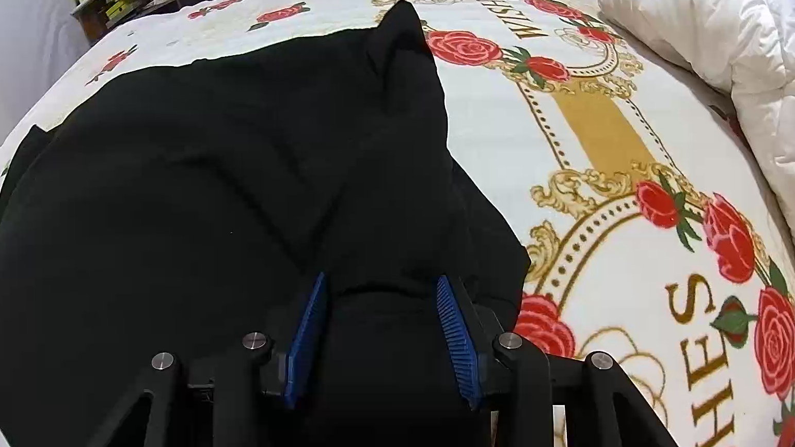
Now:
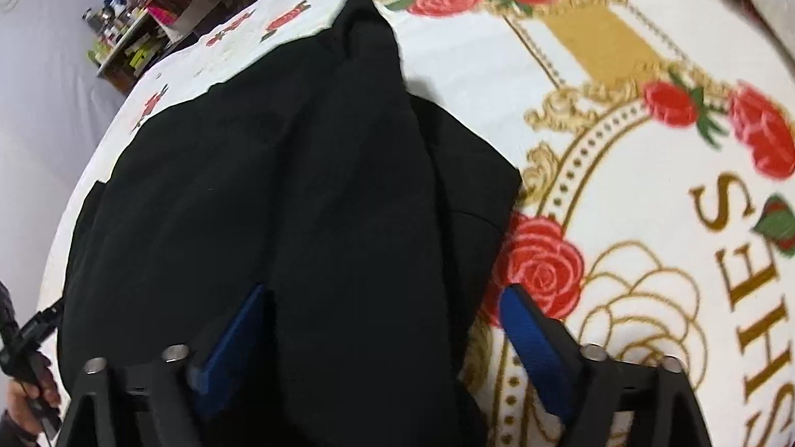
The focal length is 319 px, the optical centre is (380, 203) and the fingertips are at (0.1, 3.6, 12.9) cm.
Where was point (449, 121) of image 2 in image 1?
[467, 179]
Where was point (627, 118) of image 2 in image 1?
[621, 212]
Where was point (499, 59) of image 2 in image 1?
[509, 124]
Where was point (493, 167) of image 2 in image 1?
[513, 247]
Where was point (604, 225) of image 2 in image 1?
[593, 309]
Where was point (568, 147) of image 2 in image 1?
[568, 230]
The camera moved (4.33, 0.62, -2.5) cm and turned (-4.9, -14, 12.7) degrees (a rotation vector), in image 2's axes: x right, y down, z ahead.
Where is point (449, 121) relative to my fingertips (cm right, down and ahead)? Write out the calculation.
In image 1: (467, 179)
Lens distortion: small
Without the rotation = (467, 179) rotated by (4.9, 14, -12.7) degrees = (548, 117)
Shift in x = 548 - 449 = 99 px
Pixels from centre = 548 - 380 = 168 px
Depth = (focal length × move right - pixels from centre × move ahead) / shift = (319 × 4.33 - 168 × (-2.5)) / 99 = (1381.27 - (-420)) / 99 = 1801.27 / 99 = 18.2 cm
Right of the camera ≈ 4.1 cm
Down from the camera ≈ -4.9 cm
From the fingertips = (right, down, depth) - fingertips = (4.1, -4.9, 18.2) - (0.1, 3.6, 12.9) = (4.0, -8.5, 5.3) cm
Between the fingers? no
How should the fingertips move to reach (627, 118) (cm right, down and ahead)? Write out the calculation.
In image 1: (621, 212)
Lens distortion: large, but it mostly cancels out here
Without the rotation = (621, 212) rotated by (4.9, 14, -12.7) degrees = (769, 105)
Shift in x = 769 - 627 = 142 px
Pixels from centre = 769 - 380 = 389 px
Depth = (focal length × move right - pixels from centre × move ahead) / shift = (319 × 4.33 - 389 × (-2.5)) / 142 = (1381.27 - (-972.5)) / 142 = 2353.77 / 142 = 16.6 cm
Right of the camera ≈ 17.2 cm
Down from the camera ≈ -5.8 cm
From the fingertips = (right, down, depth) - fingertips = (17.2, -5.8, 16.6) - (0.1, 3.6, 12.9) = (17.1, -9.4, 3.7) cm
Between the fingers? no
